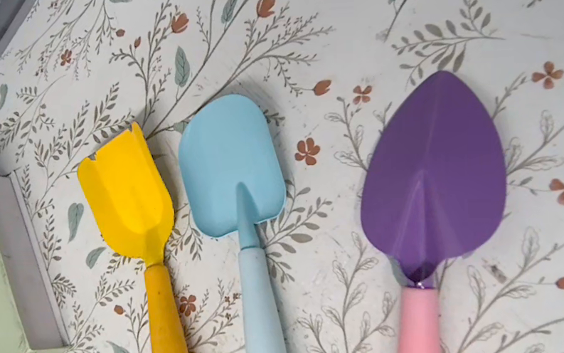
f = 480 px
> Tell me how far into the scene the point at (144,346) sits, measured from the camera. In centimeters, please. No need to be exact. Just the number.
33
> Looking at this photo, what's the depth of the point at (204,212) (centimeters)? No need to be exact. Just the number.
32
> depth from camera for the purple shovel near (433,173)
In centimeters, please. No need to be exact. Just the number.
26
